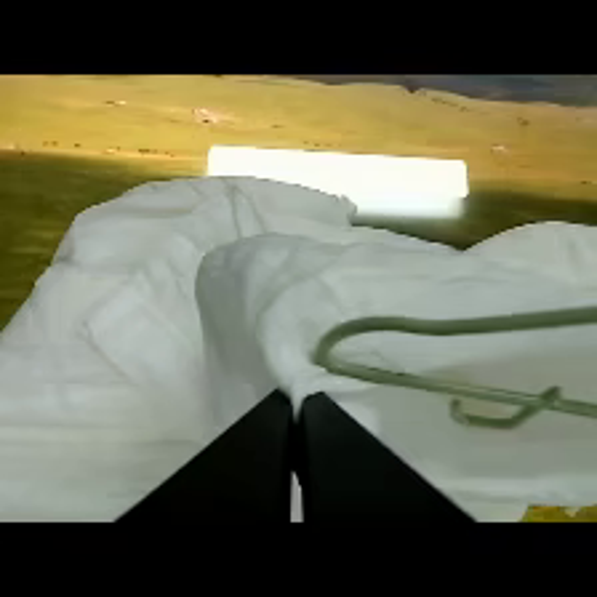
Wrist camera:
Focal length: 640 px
So which is further, the spot at (563, 110) or the spot at (137, 267)?
[A] the spot at (137, 267)
[B] the spot at (563, 110)
Answer: B
Please give distance of the spot at (377, 203) from the spot at (491, 179).
[A] 10.0 cm
[B] 5.4 cm
Answer: A
What's the camera's distance to the spot at (43, 505)?
[A] 9.4 cm
[B] 73.0 cm
[C] 36.9 cm
[D] 18.6 cm
Answer: C
